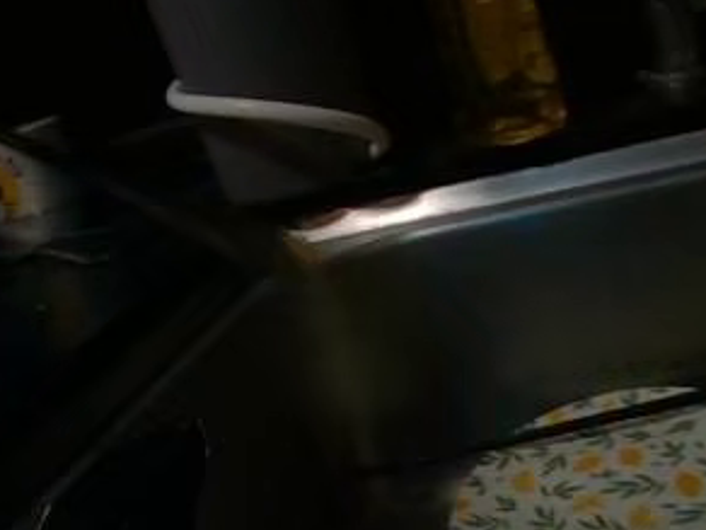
Distance from the point at <226, 279> to the point at <112, 373>? Give it in cm.
11.2 centimeters
Which of the two, the point at <242, 3> or the point at <112, 373>, is further from the camera?
the point at <242, 3>
Roughly how far is the point at <201, 320> from the point at <668, 180> in the actual scene? Give it in cm.
26.2 centimeters
Estimate depth: the point at <226, 279>. Give it in cm.
56.1 centimeters
What's the distance from my viewpoint to the point at <608, 337>? Give it in cm.
56.8 centimeters
If I'm looking through this camera, how far away is the point at <668, 180>? Give it in cm.
52.3 centimeters
How far into the scene is the point at <201, 320>, counting from the camera? Give it in cm.
52.7 centimeters
Estimate the distance between the camera and the point at <433, 315>. Give it in cm.
58.7 centimeters
